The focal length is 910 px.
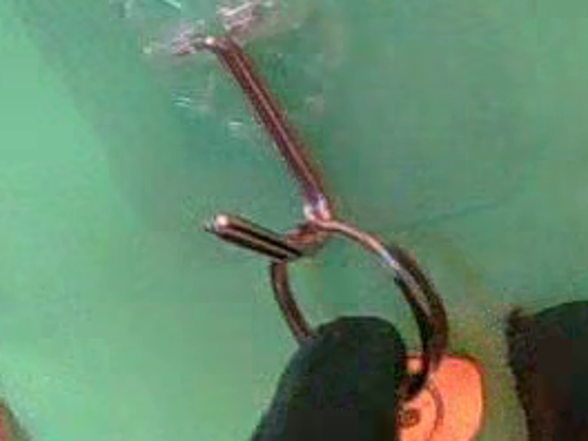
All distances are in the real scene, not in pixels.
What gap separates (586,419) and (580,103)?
1.17 inches

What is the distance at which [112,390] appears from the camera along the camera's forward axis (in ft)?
0.456

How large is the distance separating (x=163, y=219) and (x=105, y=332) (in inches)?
1.03

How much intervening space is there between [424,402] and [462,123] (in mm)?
37

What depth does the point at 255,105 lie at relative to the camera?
0.316 ft

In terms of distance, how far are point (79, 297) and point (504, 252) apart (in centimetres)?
6.4

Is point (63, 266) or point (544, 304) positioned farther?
point (63, 266)

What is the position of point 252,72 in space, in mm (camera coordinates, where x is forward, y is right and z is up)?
(96, -4, 15)

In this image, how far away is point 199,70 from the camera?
0.330 ft

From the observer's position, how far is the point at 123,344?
13.2 cm

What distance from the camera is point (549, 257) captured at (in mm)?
93

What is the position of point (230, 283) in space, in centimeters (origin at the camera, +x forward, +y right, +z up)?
(11.4, -0.8, -0.8)

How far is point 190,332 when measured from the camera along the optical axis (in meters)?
0.123

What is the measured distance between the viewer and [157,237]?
11.7 cm

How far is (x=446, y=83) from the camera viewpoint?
8.8 centimetres

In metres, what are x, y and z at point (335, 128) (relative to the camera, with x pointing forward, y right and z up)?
(0.096, 0.005, 0.010)

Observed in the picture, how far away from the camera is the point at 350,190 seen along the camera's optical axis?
9.9 cm

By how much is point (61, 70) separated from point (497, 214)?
2.13 inches

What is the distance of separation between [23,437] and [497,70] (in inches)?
4.40

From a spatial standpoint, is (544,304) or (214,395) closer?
(544,304)

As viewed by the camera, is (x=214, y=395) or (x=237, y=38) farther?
(x=214, y=395)
